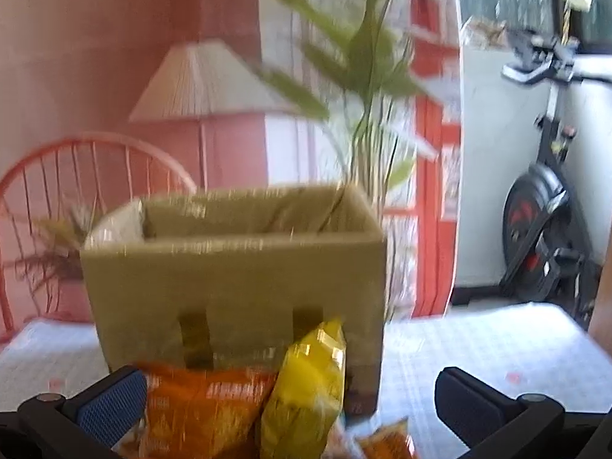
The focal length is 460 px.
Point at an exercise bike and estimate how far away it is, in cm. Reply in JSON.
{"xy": [546, 240], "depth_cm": 104.5}
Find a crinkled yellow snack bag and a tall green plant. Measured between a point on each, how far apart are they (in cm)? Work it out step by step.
Crinkled yellow snack bag: at (304, 407), depth ≈ 33.2 cm
Tall green plant: at (361, 57), depth ≈ 73.4 cm
Offset across the image ≈ 48.0 cm
Depth offset = 73.4 − 33.2 = 40.2 cm
Distance = √(offset across the image² + depth offset²) = √(48.0² + 40.2²) = 62.6 cm
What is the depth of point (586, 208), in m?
1.38
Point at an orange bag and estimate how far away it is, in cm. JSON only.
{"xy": [200, 415], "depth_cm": 34.8}
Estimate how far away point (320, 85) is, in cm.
73.9
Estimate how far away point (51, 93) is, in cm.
63.6
